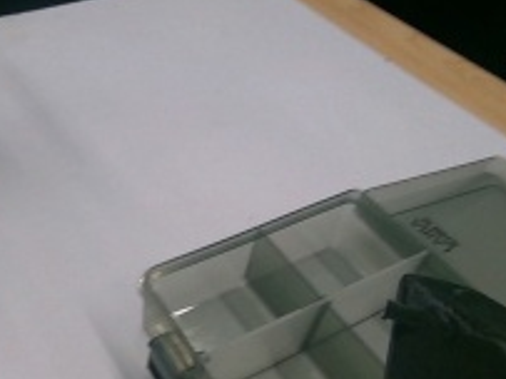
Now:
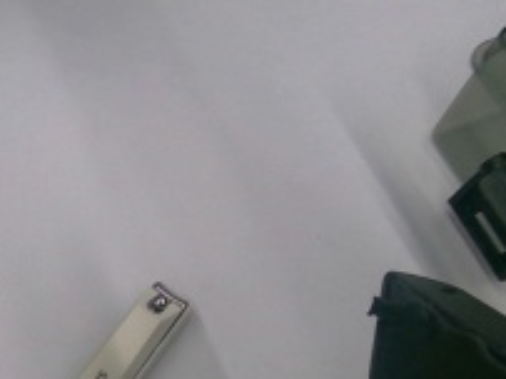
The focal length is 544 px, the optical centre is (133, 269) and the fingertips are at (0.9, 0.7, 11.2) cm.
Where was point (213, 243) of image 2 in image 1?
out of view
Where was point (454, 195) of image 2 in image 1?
[148, 362]
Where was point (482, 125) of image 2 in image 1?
[150, 320]
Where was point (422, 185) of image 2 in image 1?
[136, 357]
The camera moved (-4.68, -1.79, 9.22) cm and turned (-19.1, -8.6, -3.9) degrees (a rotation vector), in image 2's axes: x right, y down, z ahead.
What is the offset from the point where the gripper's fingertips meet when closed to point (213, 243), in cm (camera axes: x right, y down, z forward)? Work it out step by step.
In image 1: out of view, so can't triangulate
Depth by eye ≈ 16.1 cm
Right of the camera = (x - centre x) * depth / focal length = (213 - 133) * 16.1 / 544 = 2.4 cm
Down from the camera = (y - centre y) * depth / focal length = (243 - 269) * 16.1 / 544 = -0.8 cm
Offset = (right, down, depth) - fingertips = (2.4, -0.8, 16.1) - (0.9, 0.7, 11.2) = (1.5, -1.5, 4.9) cm
Would the fingertips close on that exact spot? no
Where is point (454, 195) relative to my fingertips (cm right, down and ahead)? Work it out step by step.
In image 1: (148, 362)
Lens distortion: small
With the camera's turn undone = (148, 362) rotated by (19.1, 8.6, 3.9) degrees = (231, 182)
Disparity in x = 231 - 454 = -223 px
Pixels from centre = 231 - 133 = 98 px
Depth = (focal length * move right - pixels from centre * move ahead) / disparity = (544 * (-4.68) - 98 * 9.22) / (-223) = (-2545.92 - 903.56) / (-223) = -3449.48 / (-223) = 15.5 cm
Right of the camera = (x - centre x) * depth / focal length = (454 - 133) * 15.5 / 544 = 9.1 cm
Down from the camera = (y - centre y) * depth / focal length = (195 - 269) * 15.5 / 544 = -2.1 cm
Offset = (right, down, depth) - fingertips = (9.1, -2.1, 15.5) - (0.9, 0.7, 11.2) = (8.2, -2.8, 4.3) cm
Would the fingertips close on that exact spot? no
